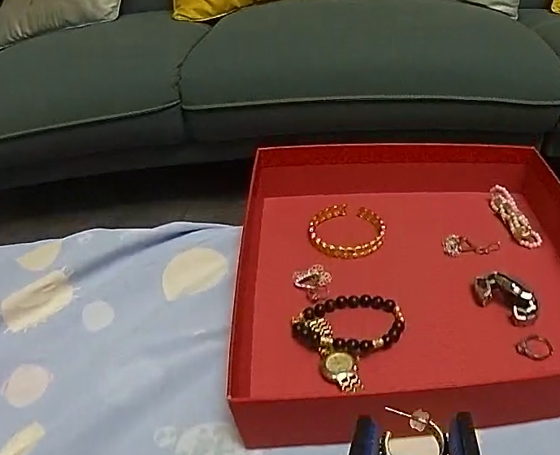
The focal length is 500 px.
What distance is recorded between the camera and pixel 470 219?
389mm

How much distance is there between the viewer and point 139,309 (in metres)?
0.344

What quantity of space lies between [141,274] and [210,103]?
1.794ft

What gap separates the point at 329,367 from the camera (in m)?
0.279

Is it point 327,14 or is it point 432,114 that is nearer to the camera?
point 432,114

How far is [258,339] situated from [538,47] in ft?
2.734

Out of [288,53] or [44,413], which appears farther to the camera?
[288,53]

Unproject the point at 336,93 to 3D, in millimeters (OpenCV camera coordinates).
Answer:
(87, -227, 827)

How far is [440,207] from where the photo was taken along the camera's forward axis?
40.4cm

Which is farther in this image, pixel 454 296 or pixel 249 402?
pixel 454 296

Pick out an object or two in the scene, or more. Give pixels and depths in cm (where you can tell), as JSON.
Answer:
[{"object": "gold wristwatch", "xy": [340, 366], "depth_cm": 27.9}, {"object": "green sofa", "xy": [375, 80], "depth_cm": 81.7}, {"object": "red tray", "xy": [440, 405], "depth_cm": 22.1}, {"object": "pink chain bracelet", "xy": [517, 218]}, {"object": "orange beaded bangle", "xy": [346, 231]}, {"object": "dark beaded bracelet", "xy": [362, 319]}]

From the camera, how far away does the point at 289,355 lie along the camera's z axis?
297mm

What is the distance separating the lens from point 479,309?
1.024ft

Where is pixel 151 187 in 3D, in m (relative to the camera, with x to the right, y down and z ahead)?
(-0.321, -0.105, 1.223)

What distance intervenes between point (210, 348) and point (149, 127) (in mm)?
665

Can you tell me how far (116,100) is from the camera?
33.95 inches

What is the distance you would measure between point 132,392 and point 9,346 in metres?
0.120

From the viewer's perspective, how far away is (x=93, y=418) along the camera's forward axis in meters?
0.273
